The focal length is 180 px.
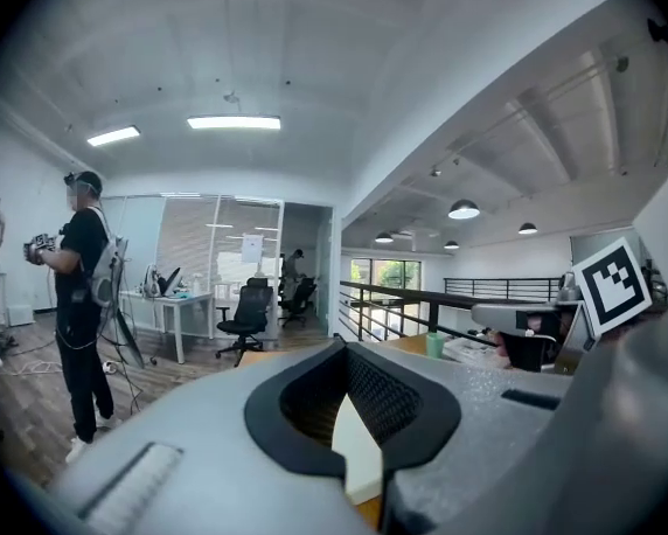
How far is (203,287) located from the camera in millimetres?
2487

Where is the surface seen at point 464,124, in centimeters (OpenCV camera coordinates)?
(87.8, -97.2, 79.1)

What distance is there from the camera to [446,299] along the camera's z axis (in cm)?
99.6

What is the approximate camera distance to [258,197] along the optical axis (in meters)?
2.710

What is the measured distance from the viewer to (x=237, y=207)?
2652 mm

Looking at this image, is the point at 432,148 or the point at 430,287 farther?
the point at 430,287

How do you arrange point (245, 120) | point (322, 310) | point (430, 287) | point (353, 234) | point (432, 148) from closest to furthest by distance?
point (432, 148) < point (245, 120) < point (322, 310) < point (353, 234) < point (430, 287)

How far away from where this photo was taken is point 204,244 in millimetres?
2504

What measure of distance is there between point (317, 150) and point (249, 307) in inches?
119.25

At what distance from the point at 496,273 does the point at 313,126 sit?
6985 millimetres

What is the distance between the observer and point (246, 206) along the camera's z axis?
2.695 meters

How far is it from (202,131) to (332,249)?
3198 mm

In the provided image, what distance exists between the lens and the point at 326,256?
3.350m

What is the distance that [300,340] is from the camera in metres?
2.865

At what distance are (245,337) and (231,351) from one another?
441 millimetres

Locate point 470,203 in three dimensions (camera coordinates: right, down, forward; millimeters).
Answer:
(2138, -987, 2206)

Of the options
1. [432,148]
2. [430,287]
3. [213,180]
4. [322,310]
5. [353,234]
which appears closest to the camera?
[432,148]

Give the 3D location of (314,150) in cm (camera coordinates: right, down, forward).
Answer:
(-39.8, -224.9, 296.4)

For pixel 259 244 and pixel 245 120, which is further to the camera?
pixel 259 244

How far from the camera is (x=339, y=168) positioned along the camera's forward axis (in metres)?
3.036

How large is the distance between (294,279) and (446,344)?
161.72 inches

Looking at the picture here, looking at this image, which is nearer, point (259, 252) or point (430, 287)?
point (259, 252)

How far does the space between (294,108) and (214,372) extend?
3619mm
